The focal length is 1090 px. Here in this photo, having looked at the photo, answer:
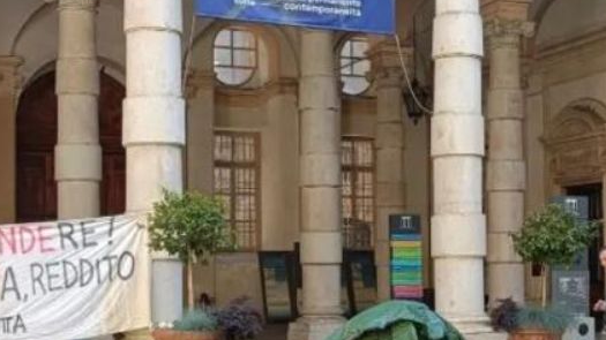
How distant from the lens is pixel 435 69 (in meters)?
14.2

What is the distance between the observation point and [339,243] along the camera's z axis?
17.6 m

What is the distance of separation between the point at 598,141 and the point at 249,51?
784 cm

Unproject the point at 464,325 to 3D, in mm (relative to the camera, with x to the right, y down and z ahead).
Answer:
(2007, 1934, 13417)

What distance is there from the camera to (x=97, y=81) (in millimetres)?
16489

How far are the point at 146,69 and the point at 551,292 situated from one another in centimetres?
648

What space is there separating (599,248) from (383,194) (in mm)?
4489

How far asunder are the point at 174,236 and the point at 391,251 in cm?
550

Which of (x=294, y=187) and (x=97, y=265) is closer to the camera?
(x=97, y=265)

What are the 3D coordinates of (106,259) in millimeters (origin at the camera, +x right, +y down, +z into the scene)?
(-2201, 1014, 12275)

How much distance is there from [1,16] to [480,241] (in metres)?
12.4

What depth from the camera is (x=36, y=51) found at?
22603 mm

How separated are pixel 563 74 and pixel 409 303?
15.0 m

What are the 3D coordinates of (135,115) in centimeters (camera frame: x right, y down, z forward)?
(-189, -61, 1241)

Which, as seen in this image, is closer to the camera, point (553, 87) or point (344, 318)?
point (344, 318)

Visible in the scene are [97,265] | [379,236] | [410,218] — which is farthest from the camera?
[379,236]

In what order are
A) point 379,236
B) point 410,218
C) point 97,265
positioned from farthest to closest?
point 379,236 → point 410,218 → point 97,265

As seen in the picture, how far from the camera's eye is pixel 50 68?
75.0 ft

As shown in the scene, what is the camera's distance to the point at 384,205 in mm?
21270

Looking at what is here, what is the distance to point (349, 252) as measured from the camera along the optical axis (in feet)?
77.2

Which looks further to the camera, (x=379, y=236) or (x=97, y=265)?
(x=379, y=236)

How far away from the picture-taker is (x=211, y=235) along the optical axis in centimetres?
1206

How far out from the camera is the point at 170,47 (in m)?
12.6
